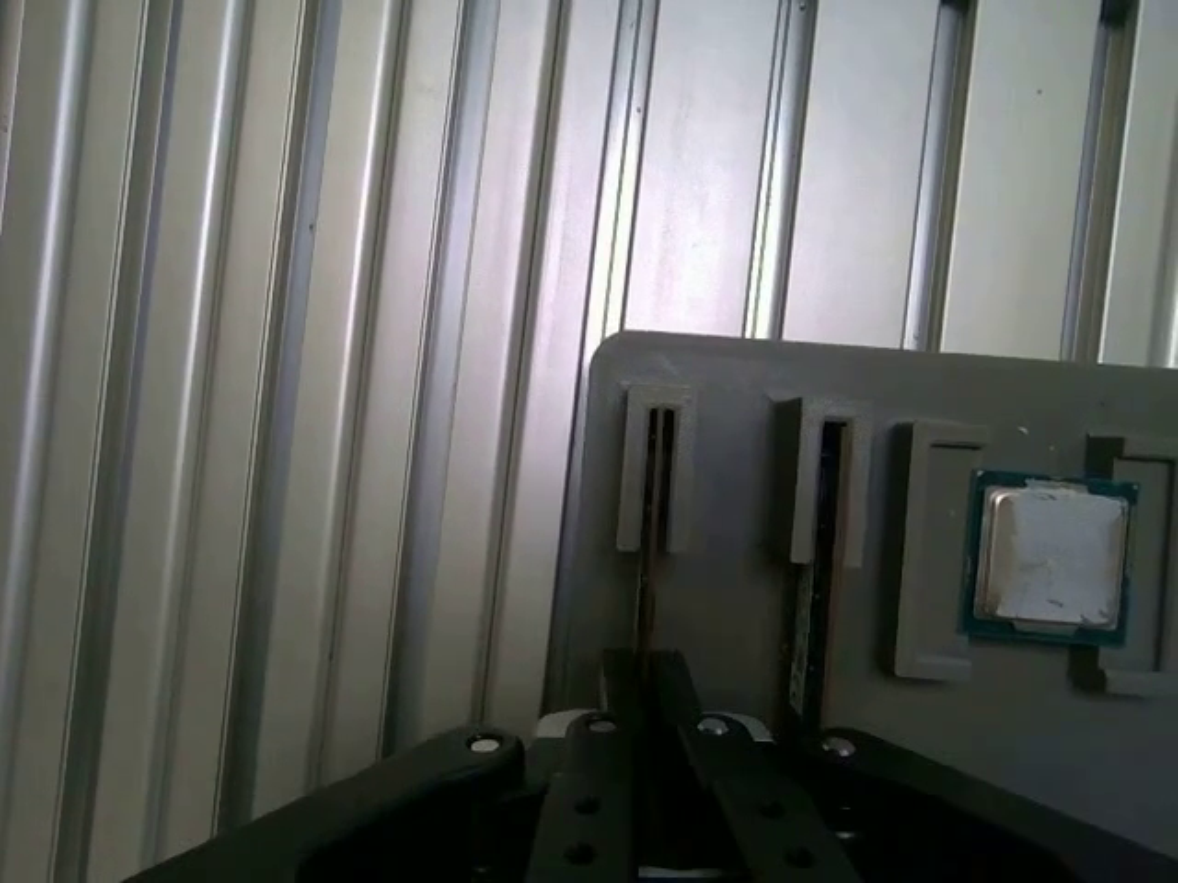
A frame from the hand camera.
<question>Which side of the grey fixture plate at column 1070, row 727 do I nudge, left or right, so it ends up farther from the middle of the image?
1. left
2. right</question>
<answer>1</answer>
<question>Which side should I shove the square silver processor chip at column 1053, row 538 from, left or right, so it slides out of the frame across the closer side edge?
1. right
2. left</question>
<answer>2</answer>
